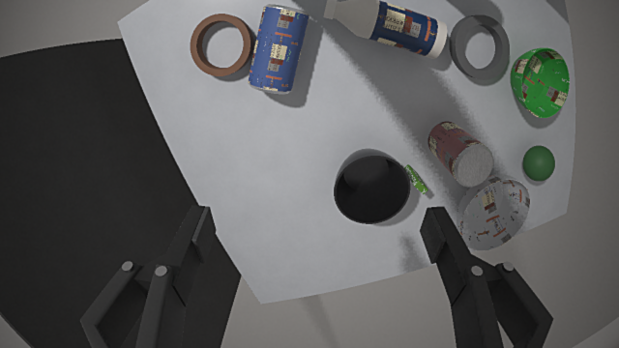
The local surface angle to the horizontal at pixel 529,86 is 0 deg.
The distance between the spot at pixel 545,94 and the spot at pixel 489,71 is 150 mm.
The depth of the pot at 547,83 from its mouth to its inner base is 54 mm.
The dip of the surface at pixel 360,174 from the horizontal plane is 0 deg.
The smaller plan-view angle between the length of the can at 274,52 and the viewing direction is 9 deg.
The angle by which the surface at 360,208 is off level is 77 deg.
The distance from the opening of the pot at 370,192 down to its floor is 72 mm.
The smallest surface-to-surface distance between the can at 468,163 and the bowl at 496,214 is 59 mm.
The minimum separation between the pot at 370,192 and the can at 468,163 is 59 mm.
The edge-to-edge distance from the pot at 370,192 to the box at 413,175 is 8 mm.
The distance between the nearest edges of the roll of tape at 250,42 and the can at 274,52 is 10 mm.
